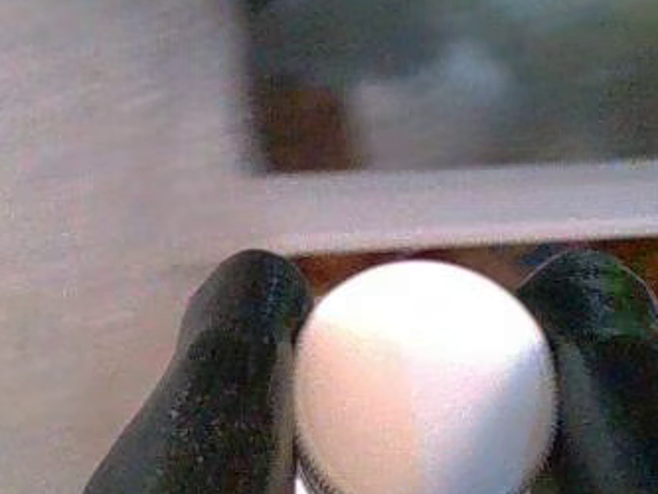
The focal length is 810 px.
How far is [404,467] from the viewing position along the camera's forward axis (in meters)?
0.078

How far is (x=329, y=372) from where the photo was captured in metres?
0.081

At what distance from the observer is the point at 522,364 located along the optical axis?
3.17 inches

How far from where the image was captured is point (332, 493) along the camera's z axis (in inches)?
3.09

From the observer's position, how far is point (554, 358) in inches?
3.26

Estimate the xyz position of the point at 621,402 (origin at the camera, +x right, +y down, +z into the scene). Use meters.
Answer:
(0.026, 0.014, 0.070)

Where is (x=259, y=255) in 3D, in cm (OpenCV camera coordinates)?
(-0.8, 0.1, 9.6)

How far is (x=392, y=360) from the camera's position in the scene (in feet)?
0.267

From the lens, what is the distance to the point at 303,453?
79 millimetres

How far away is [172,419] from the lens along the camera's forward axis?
0.220 ft

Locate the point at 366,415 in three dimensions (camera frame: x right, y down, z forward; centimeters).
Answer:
(0.4, 1.7, 8.0)

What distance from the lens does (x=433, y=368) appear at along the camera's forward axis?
0.081 m
